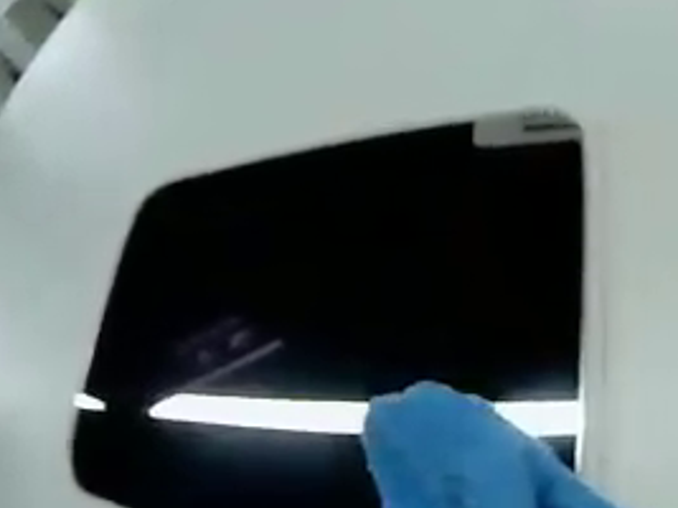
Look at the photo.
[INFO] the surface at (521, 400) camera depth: 0.136 m
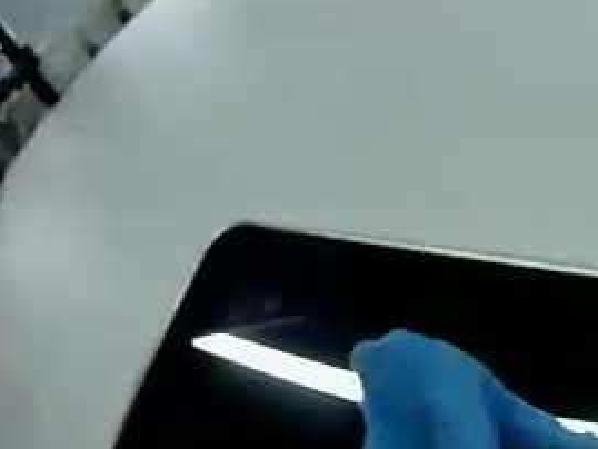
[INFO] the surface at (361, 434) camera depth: 0.146 m
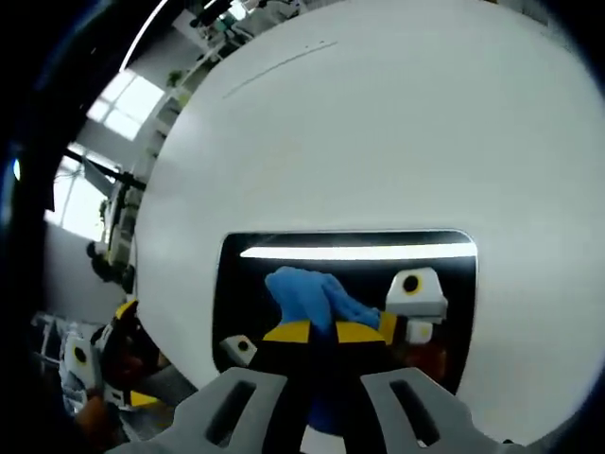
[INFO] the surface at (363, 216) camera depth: 0.144 m
